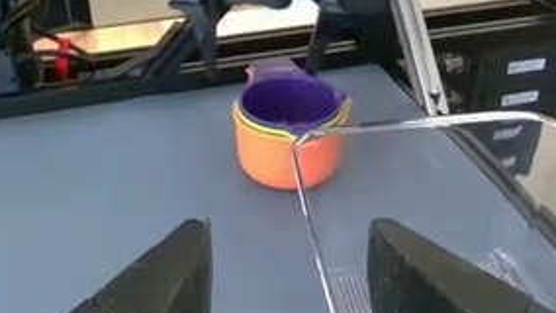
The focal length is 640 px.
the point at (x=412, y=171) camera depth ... 49 centimetres.
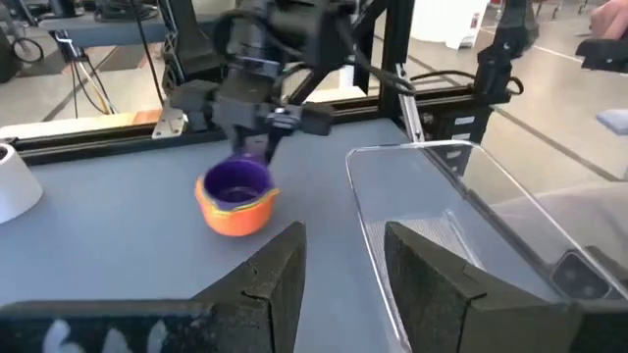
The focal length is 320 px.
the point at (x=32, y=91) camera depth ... 283 centimetres.
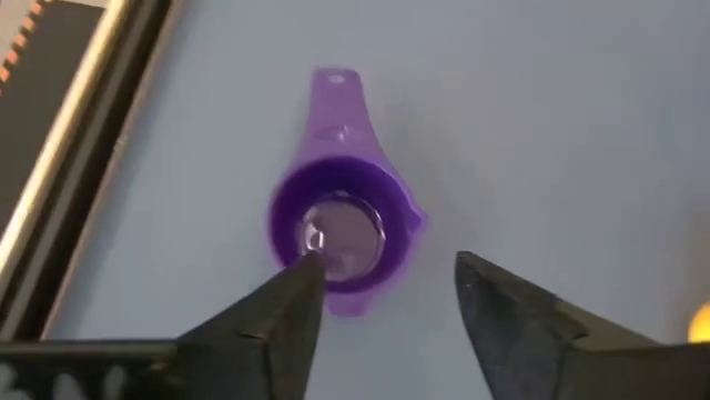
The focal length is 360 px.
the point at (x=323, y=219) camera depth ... 21 centimetres.
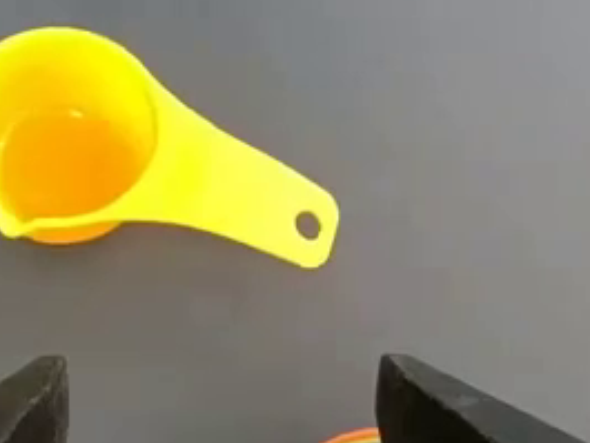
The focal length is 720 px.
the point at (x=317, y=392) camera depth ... 26 centimetres.
